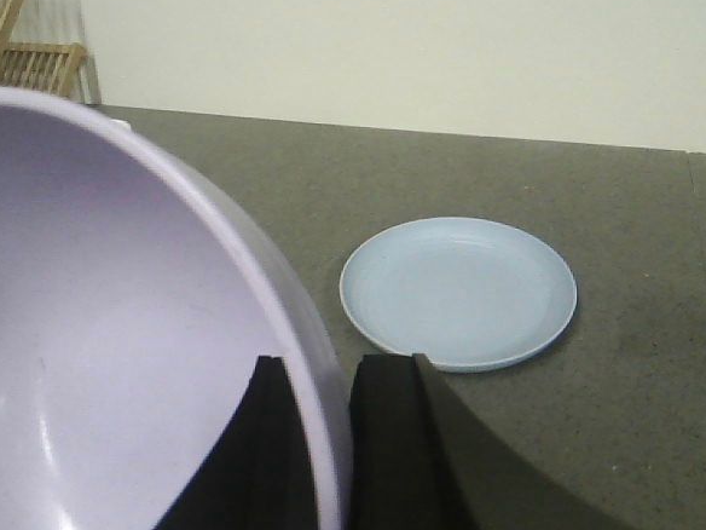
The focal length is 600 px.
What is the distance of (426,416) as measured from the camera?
9.6 centimetres

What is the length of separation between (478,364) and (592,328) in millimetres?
131

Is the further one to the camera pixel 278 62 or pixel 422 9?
pixel 278 62

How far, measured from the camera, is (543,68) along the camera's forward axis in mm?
824

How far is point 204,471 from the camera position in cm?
8.0

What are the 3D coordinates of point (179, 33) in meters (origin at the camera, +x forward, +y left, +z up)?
(0.999, 0.293, 0.392)

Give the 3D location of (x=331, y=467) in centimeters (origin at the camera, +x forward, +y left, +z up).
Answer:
(8.1, 0.3, -2.7)

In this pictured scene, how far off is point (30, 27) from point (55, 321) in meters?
1.178

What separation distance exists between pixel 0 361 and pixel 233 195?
2.033 ft

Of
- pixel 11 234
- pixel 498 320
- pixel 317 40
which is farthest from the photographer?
pixel 317 40

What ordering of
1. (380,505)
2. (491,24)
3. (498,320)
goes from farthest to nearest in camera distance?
(491,24), (498,320), (380,505)

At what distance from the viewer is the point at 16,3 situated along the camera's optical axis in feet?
2.967

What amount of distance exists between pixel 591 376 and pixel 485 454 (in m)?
0.472

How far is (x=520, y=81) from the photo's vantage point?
0.845 metres

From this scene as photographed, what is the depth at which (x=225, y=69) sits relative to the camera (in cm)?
100.7

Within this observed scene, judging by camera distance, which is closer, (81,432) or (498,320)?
(81,432)

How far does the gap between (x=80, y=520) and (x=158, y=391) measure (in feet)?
0.129

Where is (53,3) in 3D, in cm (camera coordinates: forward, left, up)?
(105.7, 53.8, 47.1)

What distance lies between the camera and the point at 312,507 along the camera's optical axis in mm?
79

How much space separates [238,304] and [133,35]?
1048 millimetres

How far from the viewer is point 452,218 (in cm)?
67.2

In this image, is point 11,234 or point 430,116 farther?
point 430,116

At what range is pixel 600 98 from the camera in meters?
0.821
